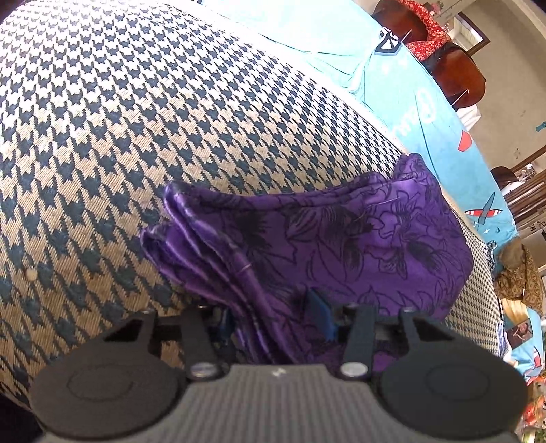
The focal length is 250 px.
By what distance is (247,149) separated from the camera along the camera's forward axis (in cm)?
22.8

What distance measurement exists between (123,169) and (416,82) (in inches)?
20.86

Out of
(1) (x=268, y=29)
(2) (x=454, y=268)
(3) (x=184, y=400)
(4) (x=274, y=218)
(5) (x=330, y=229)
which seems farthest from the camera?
(1) (x=268, y=29)

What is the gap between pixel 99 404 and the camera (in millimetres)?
39

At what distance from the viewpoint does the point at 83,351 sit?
0.055 metres

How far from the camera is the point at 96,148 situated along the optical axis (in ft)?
0.457

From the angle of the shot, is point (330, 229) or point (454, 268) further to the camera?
point (454, 268)

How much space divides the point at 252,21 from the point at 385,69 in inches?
10.23

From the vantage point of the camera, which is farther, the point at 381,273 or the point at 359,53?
the point at 359,53

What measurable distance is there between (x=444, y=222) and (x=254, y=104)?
1.194 ft

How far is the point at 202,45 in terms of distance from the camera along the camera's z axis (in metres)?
0.250

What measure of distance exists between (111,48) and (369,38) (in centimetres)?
41.5

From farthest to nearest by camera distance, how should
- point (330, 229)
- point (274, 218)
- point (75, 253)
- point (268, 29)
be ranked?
point (268, 29) → point (330, 229) → point (274, 218) → point (75, 253)

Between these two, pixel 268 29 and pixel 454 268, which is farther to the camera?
pixel 268 29

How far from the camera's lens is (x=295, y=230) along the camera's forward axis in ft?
0.649

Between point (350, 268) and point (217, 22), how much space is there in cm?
41.1

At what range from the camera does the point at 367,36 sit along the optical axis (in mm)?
337

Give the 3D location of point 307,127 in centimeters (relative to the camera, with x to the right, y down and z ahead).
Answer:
(3.6, -13.4, 29.7)

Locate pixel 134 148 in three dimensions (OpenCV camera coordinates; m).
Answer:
(-0.107, -0.064, 0.159)

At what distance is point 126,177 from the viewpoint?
0.484ft

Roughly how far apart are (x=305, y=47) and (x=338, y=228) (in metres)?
0.347

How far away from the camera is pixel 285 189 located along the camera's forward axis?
23.4 centimetres

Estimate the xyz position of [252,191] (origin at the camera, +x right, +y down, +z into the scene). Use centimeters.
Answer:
(-2.2, -3.6, 20.9)
